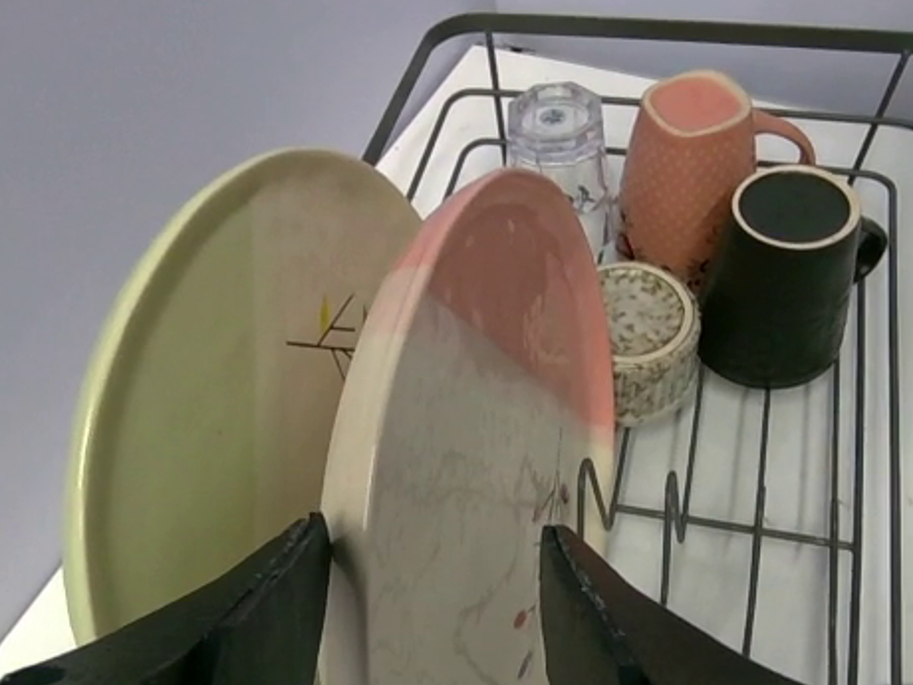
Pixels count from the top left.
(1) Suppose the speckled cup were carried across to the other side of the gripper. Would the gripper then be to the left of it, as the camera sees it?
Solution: no
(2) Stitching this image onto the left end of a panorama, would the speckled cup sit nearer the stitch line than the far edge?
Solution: yes
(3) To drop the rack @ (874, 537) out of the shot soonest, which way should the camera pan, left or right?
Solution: left
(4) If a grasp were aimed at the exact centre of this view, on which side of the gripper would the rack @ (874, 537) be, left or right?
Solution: right
